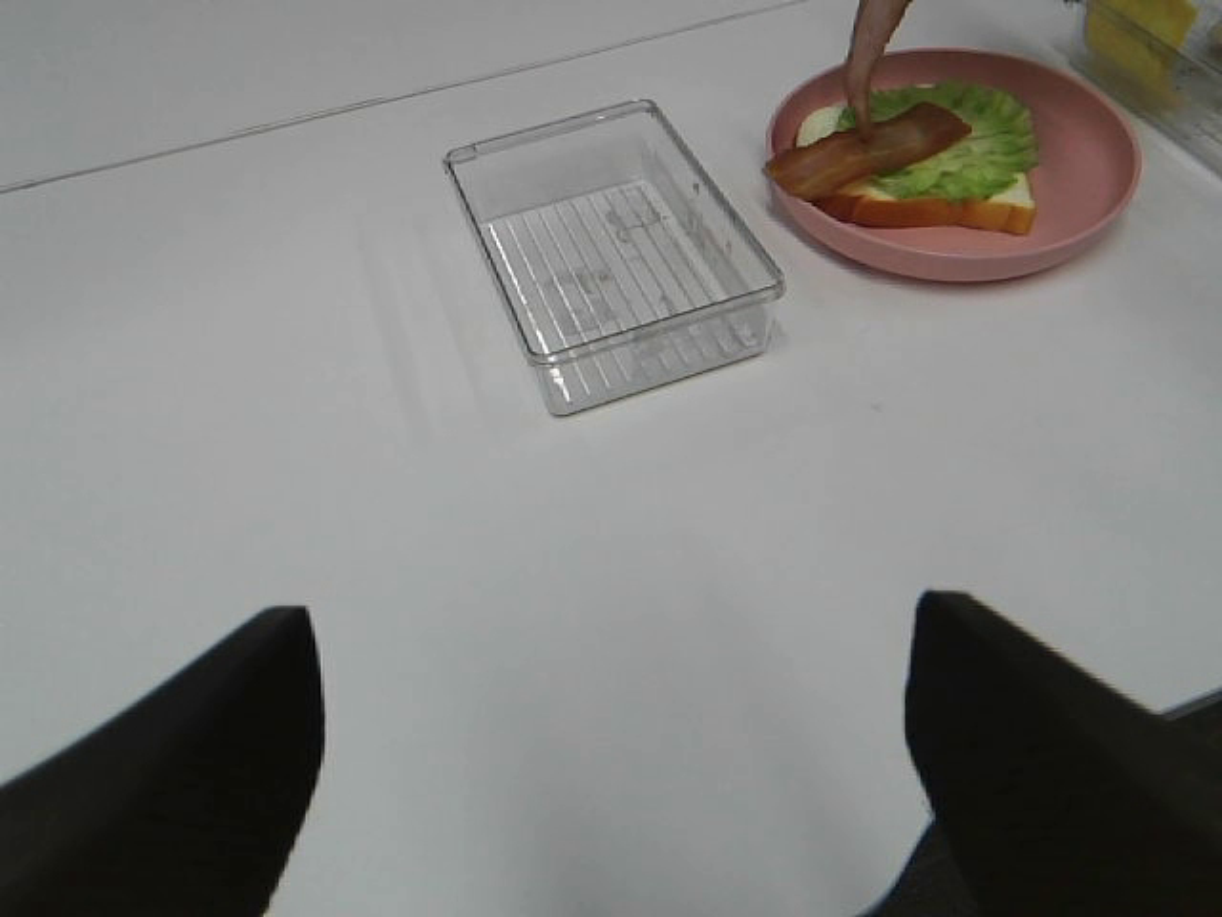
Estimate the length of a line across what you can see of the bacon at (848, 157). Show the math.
Real size ≈ 11.5 cm
Edge pixels: (777, 183), (959, 119)
Apparent size = √((959 - 777)² + (183 - 119)²) = 193 px
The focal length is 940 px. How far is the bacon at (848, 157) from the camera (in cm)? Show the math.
Depth = focal length × real size / apparent size = 940 × 11.5 / 193 = 56.0 cm
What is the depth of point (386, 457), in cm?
46.6
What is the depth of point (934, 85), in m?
0.620
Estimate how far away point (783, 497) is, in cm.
43.3
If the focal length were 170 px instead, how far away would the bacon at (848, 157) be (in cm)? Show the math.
Depth = focal length × real size / apparent size = 170 × 11.5 / 193 = 10.1 cm
